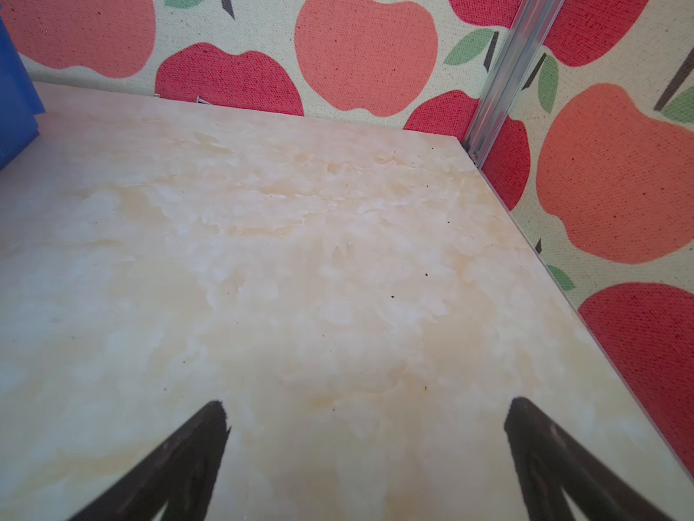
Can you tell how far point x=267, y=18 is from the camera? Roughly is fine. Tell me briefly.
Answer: Maybe 34 cm.
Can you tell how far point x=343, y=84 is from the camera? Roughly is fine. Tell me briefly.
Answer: Maybe 39 cm.
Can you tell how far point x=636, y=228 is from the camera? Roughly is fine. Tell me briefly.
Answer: Maybe 24 cm.
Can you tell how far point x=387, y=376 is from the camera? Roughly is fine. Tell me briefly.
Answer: Maybe 18 cm.
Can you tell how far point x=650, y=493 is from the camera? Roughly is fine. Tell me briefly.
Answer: Maybe 16 cm.
